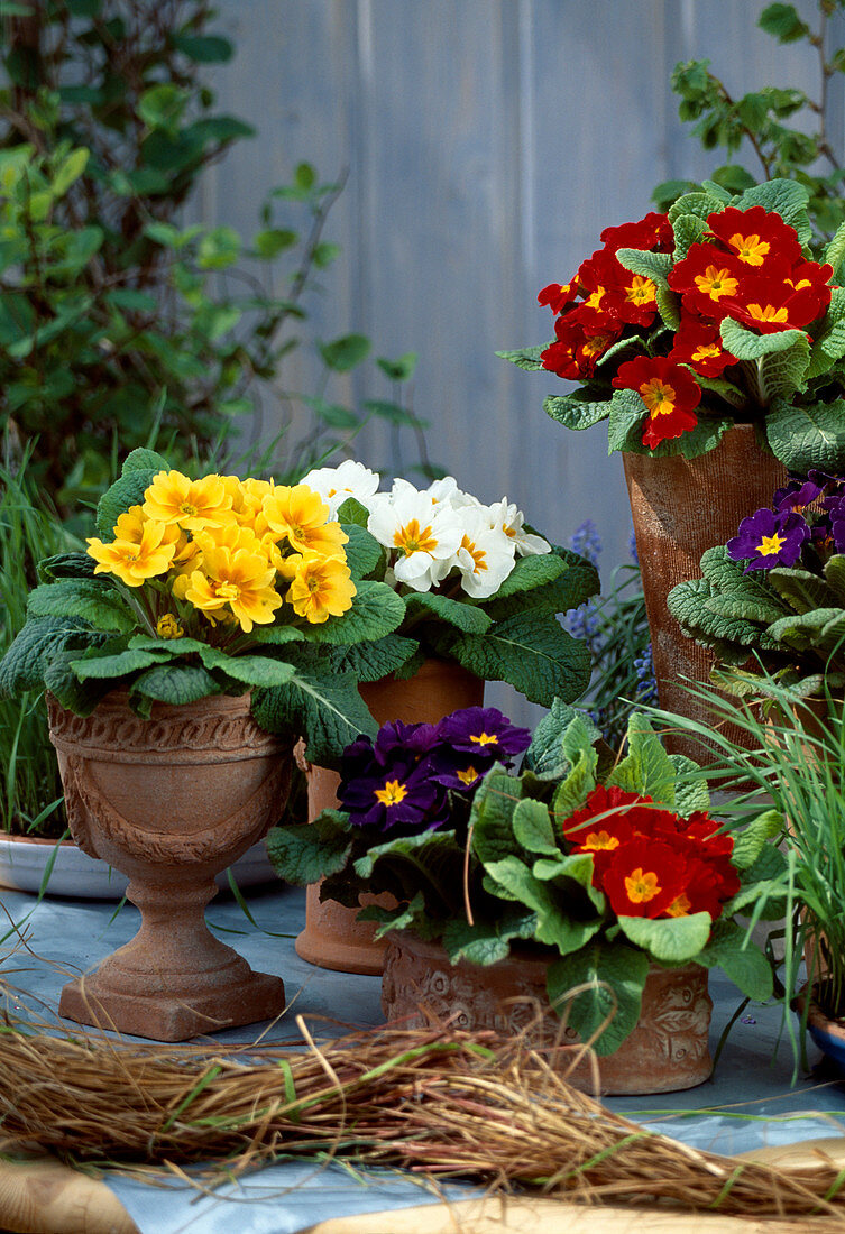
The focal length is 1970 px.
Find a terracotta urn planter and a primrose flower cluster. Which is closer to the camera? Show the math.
Terracotta urn planter: pixel (170, 854), depth ≈ 112.2 cm
Primrose flower cluster: pixel (706, 297), depth ≈ 124.1 cm
Compare the depths: 112.2 < 124.1
Closer: terracotta urn planter
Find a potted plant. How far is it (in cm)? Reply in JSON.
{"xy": [545, 885], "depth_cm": 104.4}
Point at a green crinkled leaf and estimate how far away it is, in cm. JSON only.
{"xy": [526, 656], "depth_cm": 126.5}
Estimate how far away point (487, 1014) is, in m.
1.057
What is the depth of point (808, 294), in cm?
122.1
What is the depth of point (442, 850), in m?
1.063
